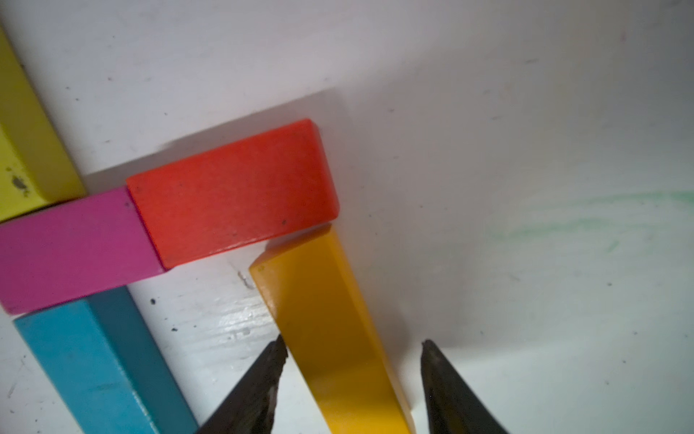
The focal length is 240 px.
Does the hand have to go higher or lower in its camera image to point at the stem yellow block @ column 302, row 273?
Looks like up.
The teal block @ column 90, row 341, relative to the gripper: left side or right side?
Confirmed: left.
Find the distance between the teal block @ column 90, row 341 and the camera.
About 8.6 cm from the camera.
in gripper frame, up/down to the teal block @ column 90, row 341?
1.3 cm up.
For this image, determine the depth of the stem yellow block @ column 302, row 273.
The stem yellow block @ column 302, row 273 sits about 7.5 cm away.
